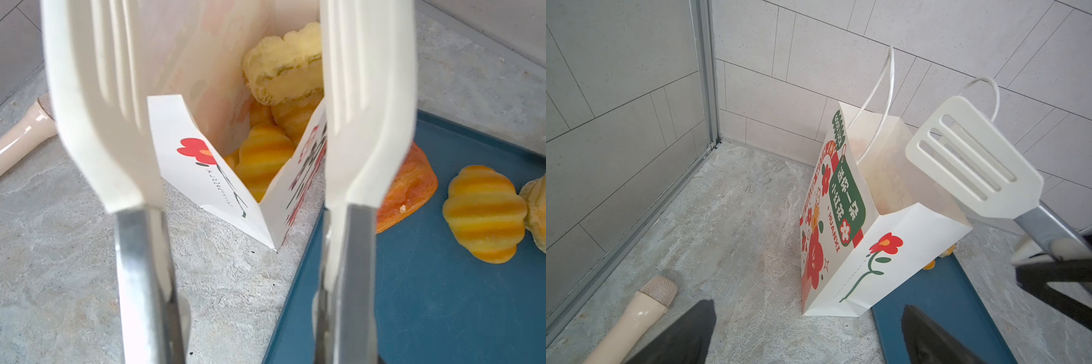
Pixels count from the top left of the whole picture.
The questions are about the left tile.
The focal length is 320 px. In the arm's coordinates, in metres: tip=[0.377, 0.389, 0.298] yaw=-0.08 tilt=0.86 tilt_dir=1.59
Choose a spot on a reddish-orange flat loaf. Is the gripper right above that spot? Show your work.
Reddish-orange flat loaf: at (408, 189)
Where the gripper would land: (273, 307)
Offset right in the image ≈ 0.148 m
Offset up in the image ≈ 0.106 m
Image right, in the arm's axes = (cos(yaw), sin(yaw)) = (cos(-0.08), sin(-0.08)) = (0.997, -0.080)
Image up, in the arm's axes = (-sin(yaw), cos(yaw)) = (0.080, 0.997)
Move = offset right × image right + offset up × image up = 0.148 × (0.997, -0.080) + 0.106 × (0.080, 0.997) = (0.156, 0.094) m
New position = tip + move = (0.377, 0.389) + (0.156, 0.094) = (0.533, 0.483) m
Distance to move = √(0.156² + 0.094²) = 0.182 m
Lined up (within 0.02 m)? 0.182 ≥ 0.02, so no
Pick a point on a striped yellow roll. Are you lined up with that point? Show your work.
Striped yellow roll: at (485, 214)
Where the gripper would land: (273, 307)
Offset right in the image ≈ 0.207 m
Offset up in the image ≈ 0.076 m
Image right, in the arm's axes = (cos(yaw), sin(yaw)) = (cos(-0.08), sin(-0.08)) = (0.997, -0.080)
Image up, in the arm's axes = (-sin(yaw), cos(yaw)) = (0.080, 0.997)
Move = offset right × image right + offset up × image up = 0.207 × (0.997, -0.080) + 0.076 × (0.080, 0.997) = (0.212, 0.059) m
New position = tip + move = (0.377, 0.389) + (0.212, 0.059) = (0.589, 0.448) m
Distance to move = √(0.212² + 0.059²) = 0.220 m
Lined up (within 0.02 m)? 0.220 ≥ 0.02, so no
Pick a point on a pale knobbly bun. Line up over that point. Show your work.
Pale knobbly bun: at (285, 65)
Where the gripper would land: (273, 307)
Offset right in the image ≈ 0.024 m
Offset up in the image ≈ 0.195 m
Image right, in the arm's axes = (cos(yaw), sin(yaw)) = (cos(-0.08), sin(-0.08)) = (0.997, -0.080)
Image up, in the arm's axes = (-sin(yaw), cos(yaw)) = (0.080, 0.997)
Move = offset right × image right + offset up × image up = 0.024 × (0.997, -0.080) + 0.195 × (0.080, 0.997) = (0.040, 0.192) m
New position = tip + move = (0.377, 0.389) + (0.040, 0.192) = (0.417, 0.581) m
Distance to move = √(0.040² + 0.192²) = 0.196 m
Lined up before the move (within 0.02 m)? 0.196 ≥ 0.02, so no
